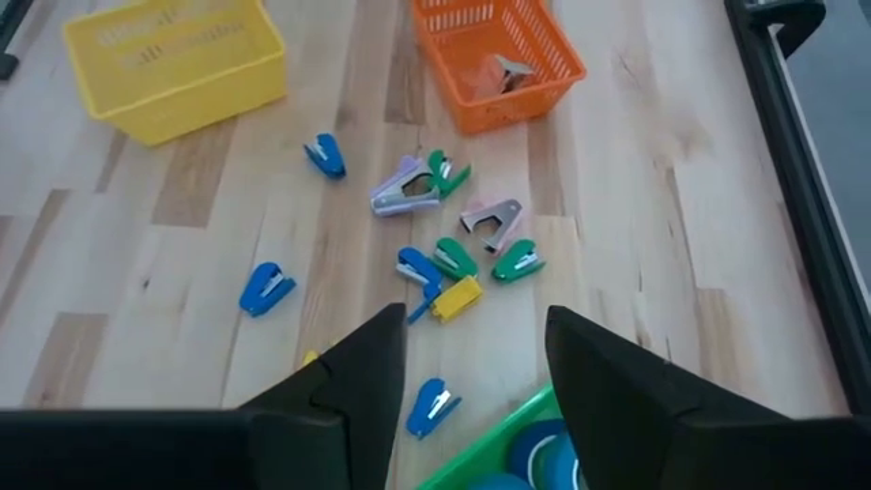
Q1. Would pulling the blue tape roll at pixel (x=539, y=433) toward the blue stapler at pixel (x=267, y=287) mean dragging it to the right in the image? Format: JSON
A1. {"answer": "no"}

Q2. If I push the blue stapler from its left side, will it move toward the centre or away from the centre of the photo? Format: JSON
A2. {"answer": "toward the centre"}

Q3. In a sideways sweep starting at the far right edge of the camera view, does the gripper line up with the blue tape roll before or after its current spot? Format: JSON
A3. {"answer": "before"}

